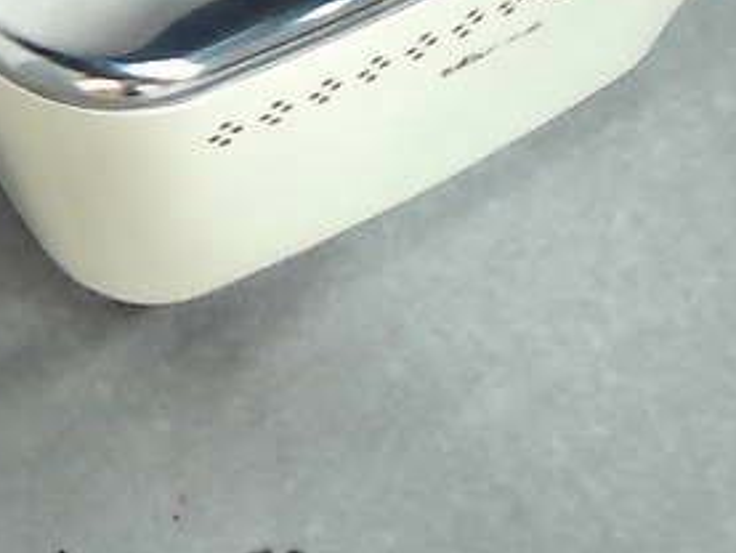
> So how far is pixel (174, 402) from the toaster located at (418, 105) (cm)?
14 cm
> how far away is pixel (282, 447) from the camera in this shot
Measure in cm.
41 cm
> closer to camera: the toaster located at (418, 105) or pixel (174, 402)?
The toaster located at (418, 105)
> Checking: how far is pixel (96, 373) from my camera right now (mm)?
412 mm
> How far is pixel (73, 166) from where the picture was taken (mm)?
290 mm
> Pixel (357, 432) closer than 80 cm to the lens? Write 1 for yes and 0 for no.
1
